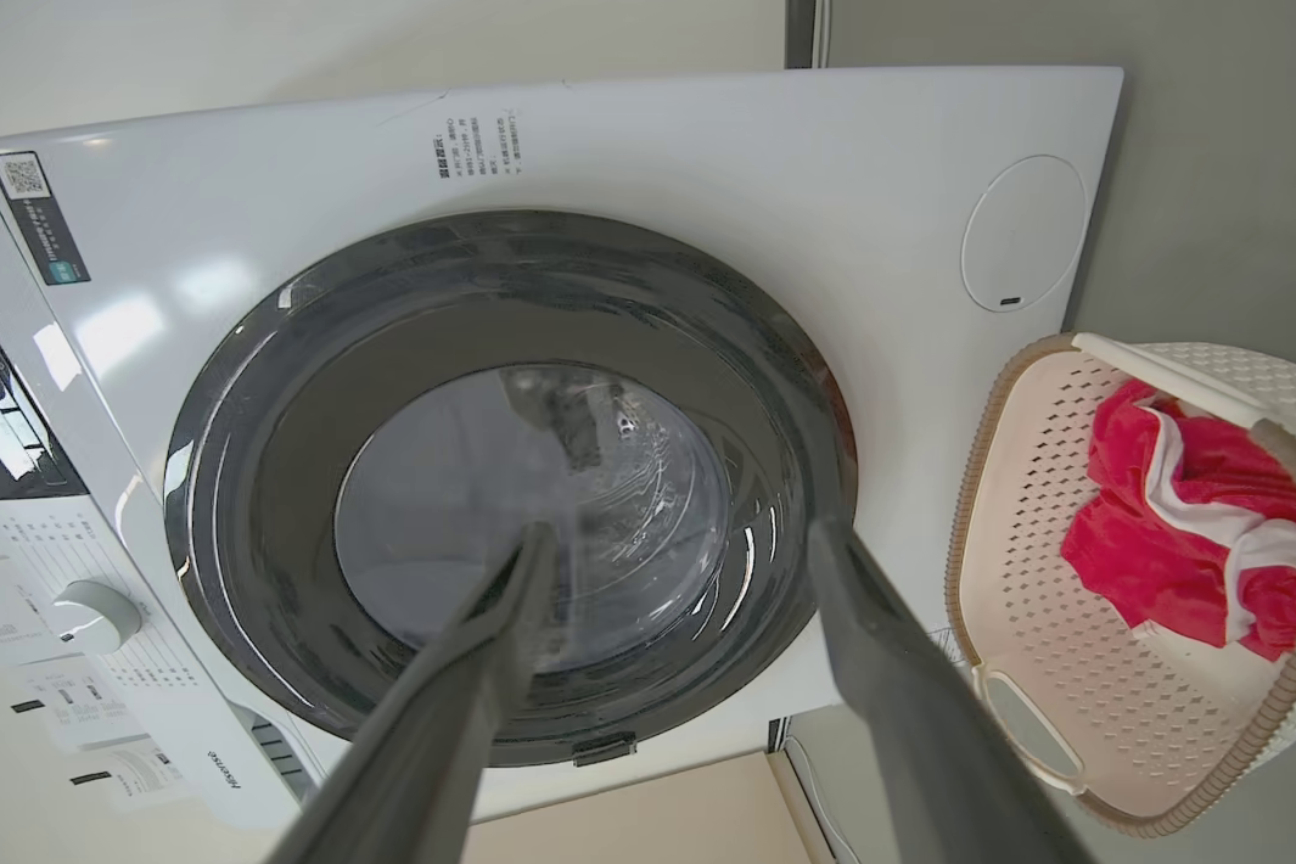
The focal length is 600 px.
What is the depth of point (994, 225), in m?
0.447
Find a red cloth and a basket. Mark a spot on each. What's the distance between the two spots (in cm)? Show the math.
Red cloth: pixel (1149, 566), depth ≈ 44.0 cm
Basket: pixel (1166, 712), depth ≈ 43.5 cm
Difference in the image plane ≈ 11.0 cm
Depth difference = 44.0 − 43.5 = 0.5 cm
Distance = √(difference in the image plane² + depth difference²) = √(11.0² + 0.5²) = 11.0 cm
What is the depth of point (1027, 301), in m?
0.485
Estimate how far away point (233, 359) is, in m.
0.326
